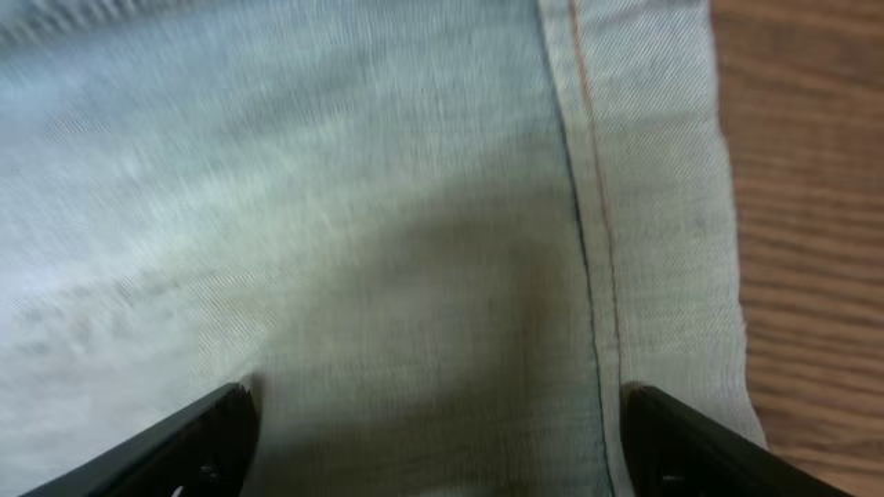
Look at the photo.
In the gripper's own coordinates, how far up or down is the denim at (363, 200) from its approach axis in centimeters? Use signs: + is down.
-3.5

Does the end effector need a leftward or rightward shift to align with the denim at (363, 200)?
left

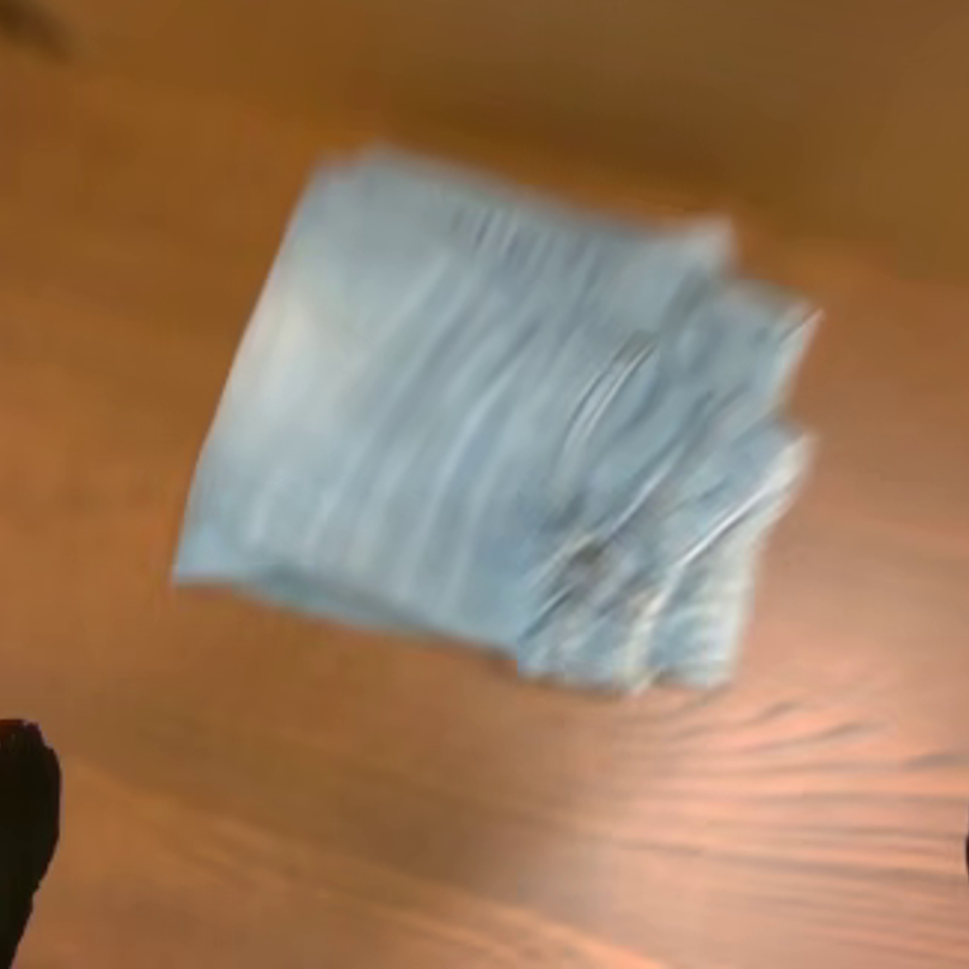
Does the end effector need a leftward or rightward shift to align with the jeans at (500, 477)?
left

